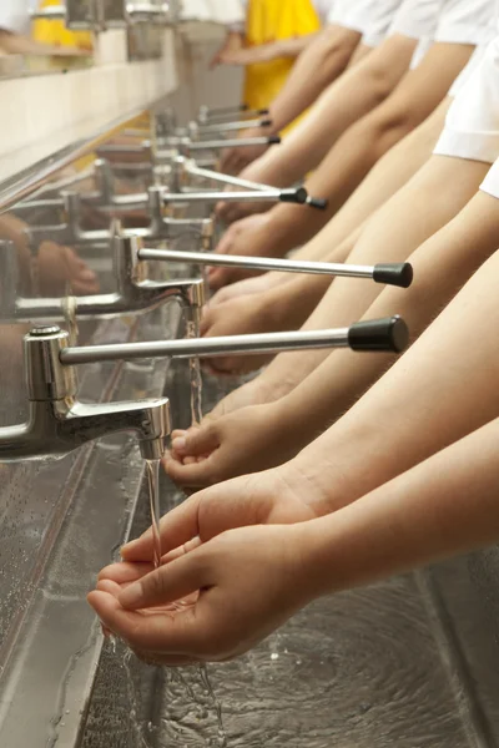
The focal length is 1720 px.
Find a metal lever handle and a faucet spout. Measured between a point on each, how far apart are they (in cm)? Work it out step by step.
Metal lever handle: at (252, 344), depth ≈ 91.7 cm
Faucet spout: at (122, 297), depth ≈ 123.4 cm
Offset in the image plane ≈ 10.1 cm
Depth offset = 123.4 - 91.7 = 31.7 cm
Distance = √(offset in the image plane² + depth offset²) = √(10.1² + 31.7²) = 33.3 cm
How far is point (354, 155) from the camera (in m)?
1.723
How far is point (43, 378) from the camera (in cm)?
94.1
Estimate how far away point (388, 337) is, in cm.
88.8
